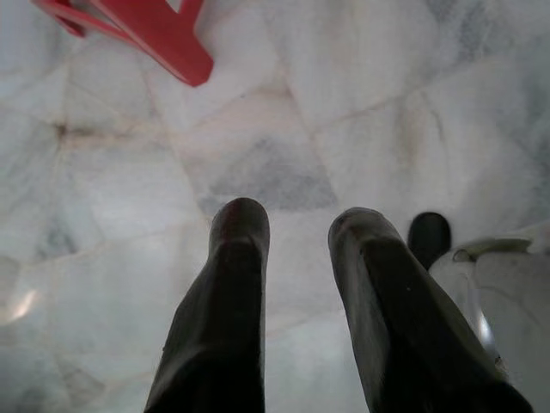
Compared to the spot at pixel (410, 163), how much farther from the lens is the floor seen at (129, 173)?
9.7 cm.

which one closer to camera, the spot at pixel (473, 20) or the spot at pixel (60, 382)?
The spot at pixel (473, 20).

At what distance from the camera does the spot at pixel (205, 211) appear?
66.6 cm.

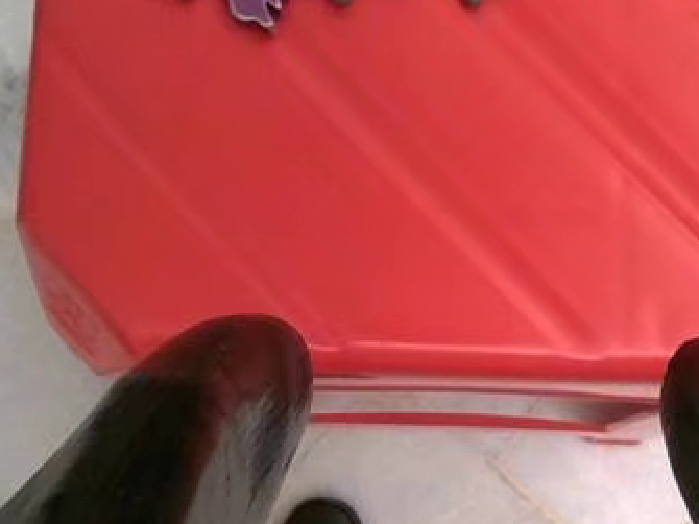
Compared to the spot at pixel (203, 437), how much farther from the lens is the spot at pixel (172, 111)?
16.3 cm.

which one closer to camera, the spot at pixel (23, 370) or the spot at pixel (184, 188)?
The spot at pixel (184, 188).

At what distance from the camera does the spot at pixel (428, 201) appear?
22.3 cm.

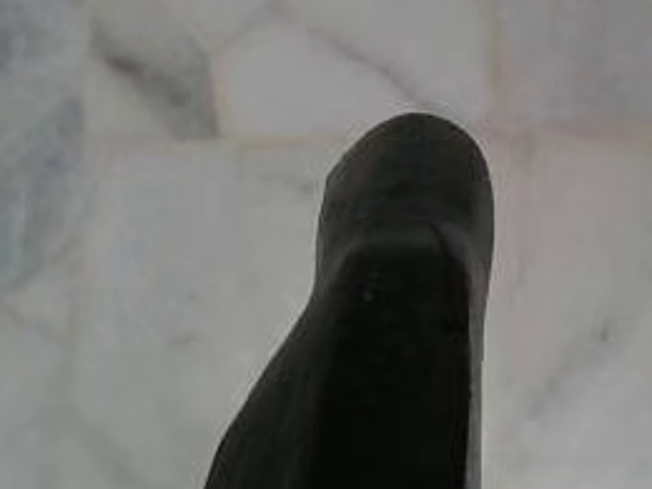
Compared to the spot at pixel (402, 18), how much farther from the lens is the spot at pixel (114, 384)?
10.2 cm.

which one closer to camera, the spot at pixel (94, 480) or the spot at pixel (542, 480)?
The spot at pixel (542, 480).

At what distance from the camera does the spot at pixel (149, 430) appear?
74.2 cm.

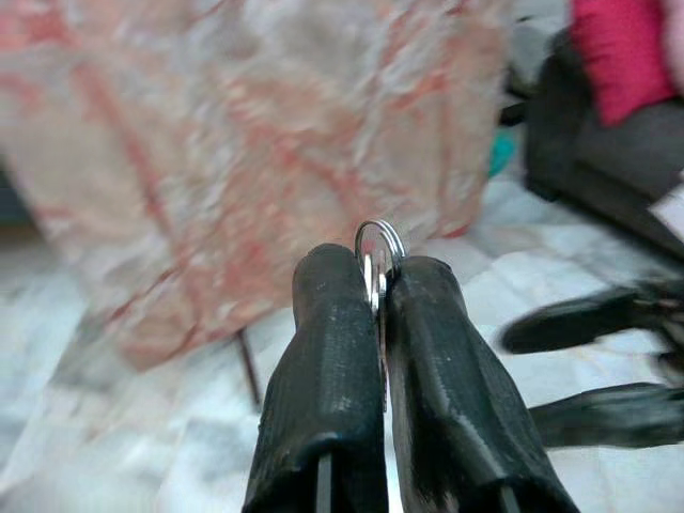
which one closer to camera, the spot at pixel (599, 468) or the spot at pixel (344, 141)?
The spot at pixel (344, 141).

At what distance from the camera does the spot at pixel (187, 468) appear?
85.9 cm.

